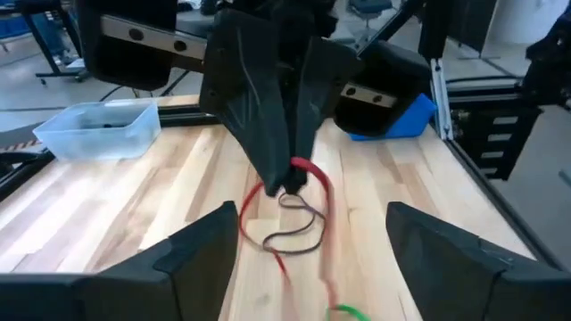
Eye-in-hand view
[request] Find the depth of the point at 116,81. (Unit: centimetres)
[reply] About 15.3 cm.
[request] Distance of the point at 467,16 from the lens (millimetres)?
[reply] About 3337 mm.
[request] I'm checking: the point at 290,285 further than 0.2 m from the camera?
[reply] Yes.
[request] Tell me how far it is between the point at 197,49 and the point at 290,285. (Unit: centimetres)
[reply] About 24.5 cm.
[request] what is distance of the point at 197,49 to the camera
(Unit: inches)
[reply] About 5.8 in.
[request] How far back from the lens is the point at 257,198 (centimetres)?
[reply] About 41.5 cm.
